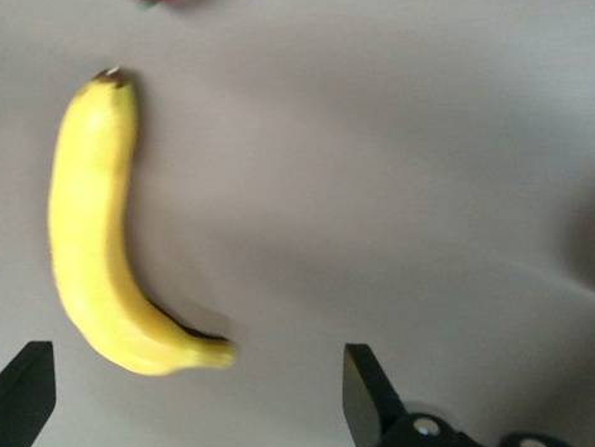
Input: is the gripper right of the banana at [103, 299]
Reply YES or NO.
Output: YES
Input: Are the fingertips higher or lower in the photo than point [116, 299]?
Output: lower
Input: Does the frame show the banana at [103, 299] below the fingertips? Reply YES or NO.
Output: NO
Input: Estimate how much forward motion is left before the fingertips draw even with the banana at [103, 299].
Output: 0.111 metres
